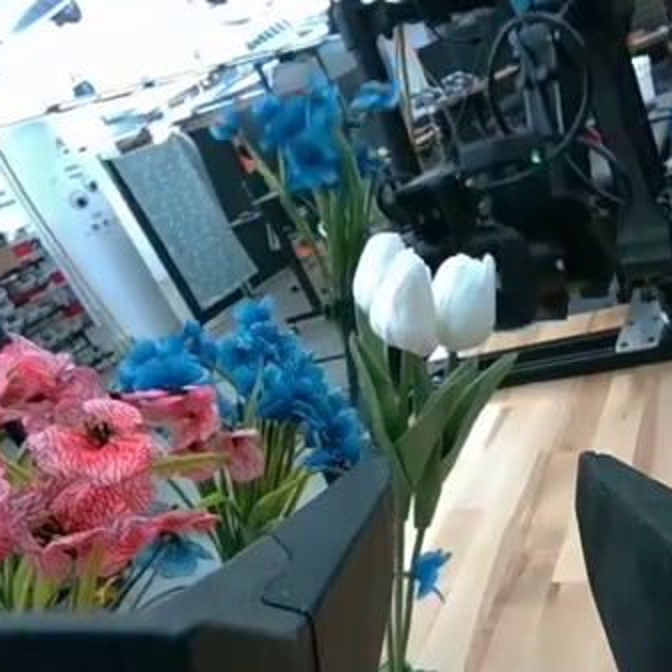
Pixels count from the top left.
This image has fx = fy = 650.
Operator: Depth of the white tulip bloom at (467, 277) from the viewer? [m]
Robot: Depth: 0.295 meters.
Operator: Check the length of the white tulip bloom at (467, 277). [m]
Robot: I make the white tulip bloom at (467, 277) about 0.043 meters.
